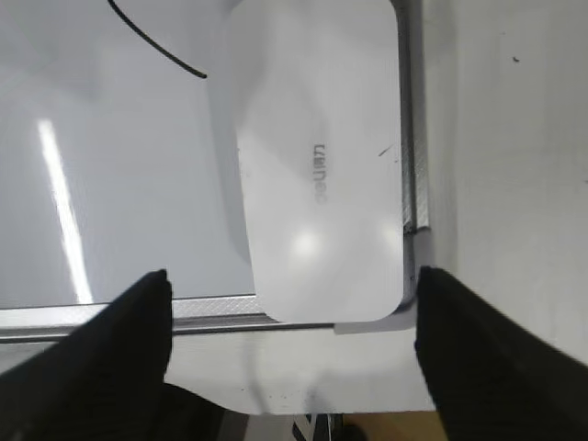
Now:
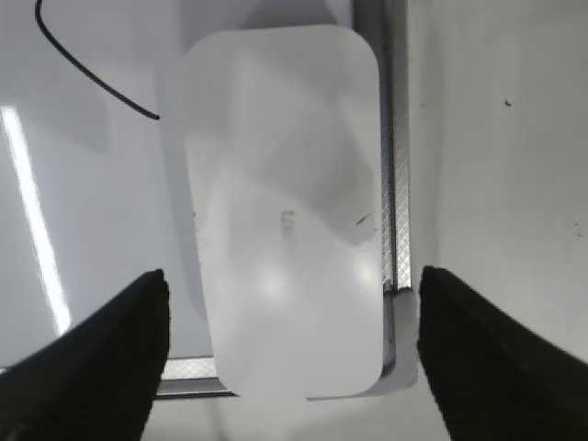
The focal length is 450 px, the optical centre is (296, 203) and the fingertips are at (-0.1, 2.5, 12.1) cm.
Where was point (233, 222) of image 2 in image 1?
[271, 156]
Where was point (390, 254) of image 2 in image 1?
[410, 197]
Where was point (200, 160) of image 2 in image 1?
[243, 99]
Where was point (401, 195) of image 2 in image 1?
[419, 141]
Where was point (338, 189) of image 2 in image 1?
[363, 123]
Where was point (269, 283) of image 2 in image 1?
[302, 218]
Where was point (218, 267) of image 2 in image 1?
[258, 198]
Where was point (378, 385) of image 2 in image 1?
[396, 319]
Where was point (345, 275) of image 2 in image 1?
[369, 208]
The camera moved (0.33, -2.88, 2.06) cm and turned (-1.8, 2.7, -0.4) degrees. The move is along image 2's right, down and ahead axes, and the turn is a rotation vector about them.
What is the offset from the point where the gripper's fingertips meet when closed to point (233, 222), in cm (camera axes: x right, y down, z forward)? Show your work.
Match in image 1: (271, 156)
Lens distortion: small
With the camera's turn undone = (271, 156) rotated by (1.8, -2.7, 0.4) degrees = (250, 141)
Disparity in y = 141 − 222 = -81 px
Pixels from centre = 141 − 203 = -62 px
Depth = (focal length × move down − pixels from centre × move ahead) / disparity = (450 × (-2.88) − (-62) × 2.06) / (-81) = (-1296 − (-127.72)) / (-81) = -1168.28 / (-81) = 14.4 cm
Right of the camera = (x − centre x) × depth / focal length = (233 − 296) × 14.4 / 450 = -2.0 cm
Down from the camera = (y − centre y) × depth / focal length = (222 − 203) × 14.4 / 450 = 0.6 cm
From the fingertips = (right, down, depth) − fingertips = (-2.0, 0.6, 14.4) − (-0.1, 2.5, 12.1) = (-1.9, -1.9, 2.3) cm
Is that point where the fingertips would close? no
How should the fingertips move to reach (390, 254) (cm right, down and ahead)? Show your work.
Match in image 1: (410, 197)
Lens distortion: small
With the camera's turn undone = (410, 197) rotated by (1.8, -2.7, 0.4) degrees = (388, 184)
Disparity in y = 184 − 254 = -70 px
Pixels from centre = 184 − 203 = -19 px
Depth = (focal length × move down − pixels from centre × move ahead) / disparity = (450 × (-2.88) − (-19) × 2.06) / (-70) = (-1296 − (-39.14)) / (-70) = -1256.86 / (-70) = 18.0 cm
Right of the camera = (x − centre x) × depth / focal length = (390 − 296) × 18.0 / 450 = 3.8 cm
Down from the camera = (y − centre y) × depth / focal length = (254 − 203) × 18.0 / 450 = 2.0 cm
From the fingertips = (right, down, depth) − fingertips = (3.8, 2.0, 18.0) − (-0.1, 2.5, 12.1) = (3.9, -0.5, 5.9) cm
Is that point where the fingertips would close? no
